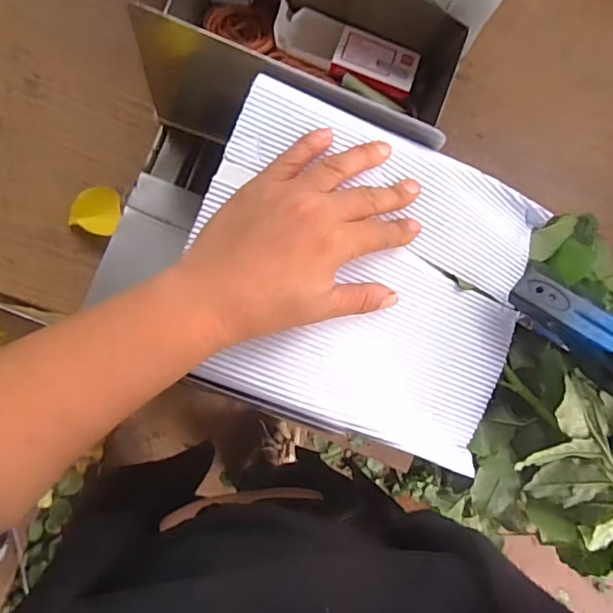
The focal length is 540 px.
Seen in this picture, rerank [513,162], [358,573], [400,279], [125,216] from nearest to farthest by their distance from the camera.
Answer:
[358,573] → [400,279] → [125,216] → [513,162]

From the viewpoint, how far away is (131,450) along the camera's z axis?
124.2 cm

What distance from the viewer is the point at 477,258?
1.110ft

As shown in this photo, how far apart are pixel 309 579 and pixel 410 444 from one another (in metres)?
0.096

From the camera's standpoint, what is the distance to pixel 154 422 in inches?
49.58

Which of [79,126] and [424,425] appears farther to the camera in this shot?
[79,126]

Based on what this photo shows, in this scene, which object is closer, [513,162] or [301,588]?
[301,588]

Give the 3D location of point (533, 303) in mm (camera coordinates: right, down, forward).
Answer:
(134, -2, 317)

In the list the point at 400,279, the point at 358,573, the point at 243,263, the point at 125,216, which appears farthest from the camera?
the point at 125,216

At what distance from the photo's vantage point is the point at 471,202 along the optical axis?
0.335 metres

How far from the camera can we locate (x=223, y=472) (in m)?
1.271

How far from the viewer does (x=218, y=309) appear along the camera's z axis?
0.251 meters

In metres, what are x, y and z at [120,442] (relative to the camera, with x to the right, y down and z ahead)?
(-0.429, 0.314, 1.237)

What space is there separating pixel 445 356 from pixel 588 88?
352mm

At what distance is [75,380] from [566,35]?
1.758ft

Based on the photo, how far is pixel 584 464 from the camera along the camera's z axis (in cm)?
34.2

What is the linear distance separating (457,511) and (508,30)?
0.433 metres

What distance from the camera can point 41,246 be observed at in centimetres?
43.9

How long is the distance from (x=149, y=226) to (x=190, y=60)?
14.8cm

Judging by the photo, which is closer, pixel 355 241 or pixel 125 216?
pixel 355 241

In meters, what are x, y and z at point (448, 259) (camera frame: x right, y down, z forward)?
(0.088, -0.029, 0.330)

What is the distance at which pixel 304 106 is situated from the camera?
310 mm

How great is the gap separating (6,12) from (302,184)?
1.192ft
